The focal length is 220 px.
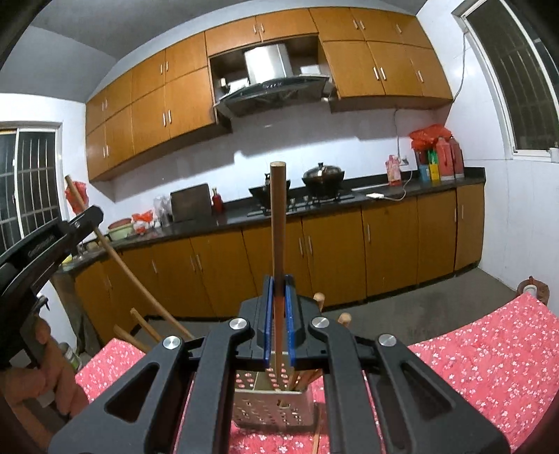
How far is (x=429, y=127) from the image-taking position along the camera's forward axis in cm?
146.5

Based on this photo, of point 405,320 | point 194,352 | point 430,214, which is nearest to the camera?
point 194,352

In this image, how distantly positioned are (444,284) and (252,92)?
6.580ft

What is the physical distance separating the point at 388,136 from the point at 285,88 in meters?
1.01

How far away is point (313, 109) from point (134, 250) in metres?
1.91

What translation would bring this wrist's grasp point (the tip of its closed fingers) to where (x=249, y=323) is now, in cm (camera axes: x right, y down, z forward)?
(-1.2, -0.1, -5.5)

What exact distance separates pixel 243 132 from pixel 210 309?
149.2 centimetres

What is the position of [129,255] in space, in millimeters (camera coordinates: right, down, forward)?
(-1249, 234, 1472)

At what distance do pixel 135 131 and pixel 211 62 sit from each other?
882mm

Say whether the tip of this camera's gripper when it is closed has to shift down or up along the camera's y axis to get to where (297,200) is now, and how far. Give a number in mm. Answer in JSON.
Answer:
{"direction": "up", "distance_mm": 223}

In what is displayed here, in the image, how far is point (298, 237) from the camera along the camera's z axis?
131.8 cm

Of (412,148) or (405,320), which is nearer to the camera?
(405,320)

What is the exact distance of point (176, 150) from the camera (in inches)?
71.62

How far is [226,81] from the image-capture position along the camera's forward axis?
1612mm

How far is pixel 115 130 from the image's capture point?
145.2cm

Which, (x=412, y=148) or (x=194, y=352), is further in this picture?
(x=412, y=148)

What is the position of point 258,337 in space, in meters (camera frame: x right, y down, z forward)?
(-0.007, 0.039, 0.069)

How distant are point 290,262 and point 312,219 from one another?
1.013 ft

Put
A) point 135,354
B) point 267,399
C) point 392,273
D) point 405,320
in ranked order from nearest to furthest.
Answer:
point 267,399, point 135,354, point 405,320, point 392,273

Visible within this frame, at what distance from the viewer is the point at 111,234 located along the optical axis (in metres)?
1.73

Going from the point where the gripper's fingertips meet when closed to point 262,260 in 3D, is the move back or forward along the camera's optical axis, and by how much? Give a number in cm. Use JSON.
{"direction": "forward", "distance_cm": 124.0}

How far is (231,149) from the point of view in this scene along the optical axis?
5.857 feet

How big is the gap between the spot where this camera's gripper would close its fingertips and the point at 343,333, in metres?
0.07

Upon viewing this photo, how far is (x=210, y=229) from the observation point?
1359 mm

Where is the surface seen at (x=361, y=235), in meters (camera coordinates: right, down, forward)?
(0.512, 0.056, 1.283)

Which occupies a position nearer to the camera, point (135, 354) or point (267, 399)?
point (267, 399)

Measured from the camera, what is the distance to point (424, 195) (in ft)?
3.88
